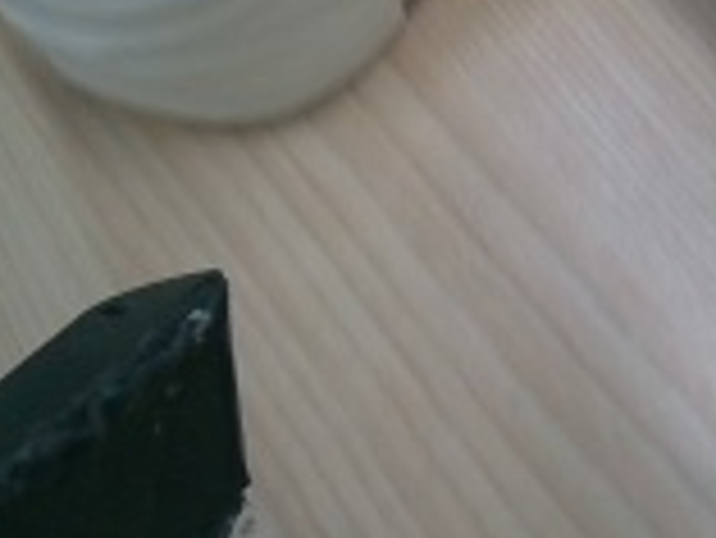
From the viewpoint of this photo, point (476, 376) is 0.195 meters away.
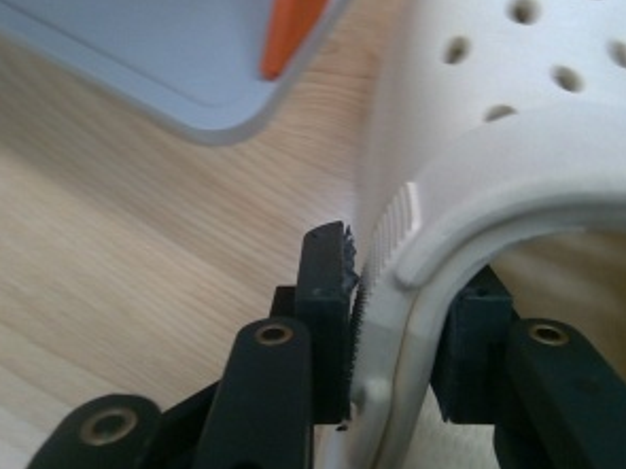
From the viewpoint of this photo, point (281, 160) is 0.176 meters away.
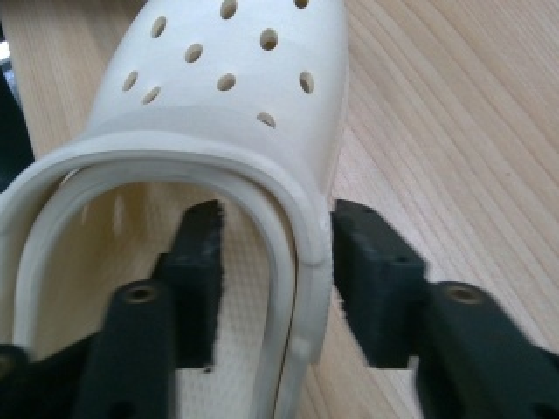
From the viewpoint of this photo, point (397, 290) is 0.073 meters away.
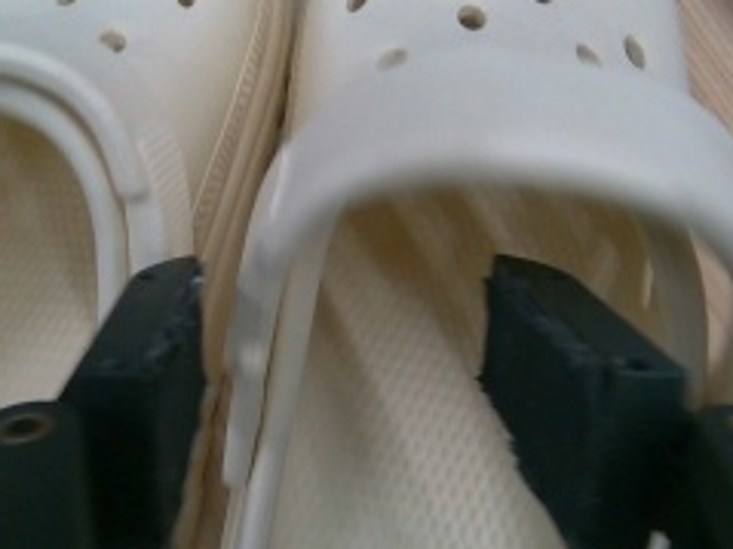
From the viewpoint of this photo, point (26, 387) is 0.168 meters away.
